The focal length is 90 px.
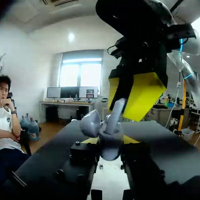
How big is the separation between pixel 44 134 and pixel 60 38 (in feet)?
8.557

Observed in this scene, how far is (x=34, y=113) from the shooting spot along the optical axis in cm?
208.4

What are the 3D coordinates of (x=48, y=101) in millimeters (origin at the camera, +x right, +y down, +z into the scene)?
(-1506, 34, 2266)

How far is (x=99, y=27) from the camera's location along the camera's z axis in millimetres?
1623

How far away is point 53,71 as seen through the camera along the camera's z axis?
287.8 centimetres

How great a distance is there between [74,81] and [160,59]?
3.106m

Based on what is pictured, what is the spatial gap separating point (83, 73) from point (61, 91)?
0.987 metres

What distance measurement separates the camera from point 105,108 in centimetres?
235.0

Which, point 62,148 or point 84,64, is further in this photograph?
point 84,64

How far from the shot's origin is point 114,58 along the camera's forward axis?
9.105 feet

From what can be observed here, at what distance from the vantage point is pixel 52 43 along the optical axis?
6.776 ft

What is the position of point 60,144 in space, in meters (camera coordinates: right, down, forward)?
(-0.178, 0.191, 0.323)

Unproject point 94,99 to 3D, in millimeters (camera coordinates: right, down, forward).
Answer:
(-161, -19, 2705)

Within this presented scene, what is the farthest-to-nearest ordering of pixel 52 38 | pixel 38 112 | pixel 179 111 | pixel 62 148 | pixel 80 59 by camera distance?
pixel 80 59 > pixel 38 112 > pixel 52 38 > pixel 179 111 > pixel 62 148

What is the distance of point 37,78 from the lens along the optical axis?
214.9 centimetres

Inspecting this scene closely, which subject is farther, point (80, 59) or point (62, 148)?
point (80, 59)

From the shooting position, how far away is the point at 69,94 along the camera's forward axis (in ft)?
8.340

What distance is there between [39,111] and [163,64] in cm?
304.2

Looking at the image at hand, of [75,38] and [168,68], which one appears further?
[168,68]

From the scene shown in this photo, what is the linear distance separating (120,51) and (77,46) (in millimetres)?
3000

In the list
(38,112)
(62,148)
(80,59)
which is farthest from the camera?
(80,59)

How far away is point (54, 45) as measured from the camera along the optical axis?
7.218ft

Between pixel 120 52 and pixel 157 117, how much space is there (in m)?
1.540
